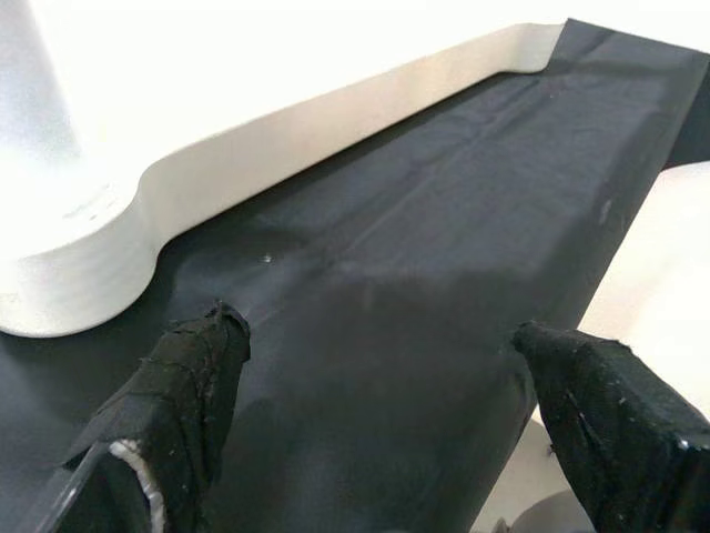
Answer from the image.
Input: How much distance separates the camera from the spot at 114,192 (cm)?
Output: I'd estimate 12.4 centimetres.
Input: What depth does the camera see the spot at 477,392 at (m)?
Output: Close to 0.147 metres.
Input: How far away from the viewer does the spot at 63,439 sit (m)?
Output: 0.117 metres from the camera.
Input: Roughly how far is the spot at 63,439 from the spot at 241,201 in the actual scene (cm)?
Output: 10.6 centimetres or so.
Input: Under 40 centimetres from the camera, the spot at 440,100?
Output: yes
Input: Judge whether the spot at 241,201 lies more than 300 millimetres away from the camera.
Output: no
